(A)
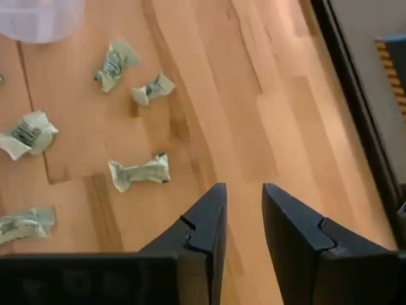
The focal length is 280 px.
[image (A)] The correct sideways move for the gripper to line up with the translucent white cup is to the left.
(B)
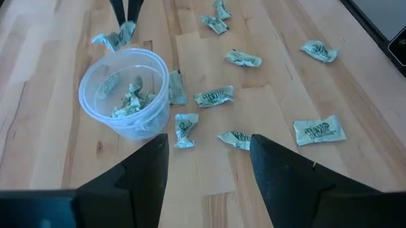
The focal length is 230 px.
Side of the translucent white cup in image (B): left.
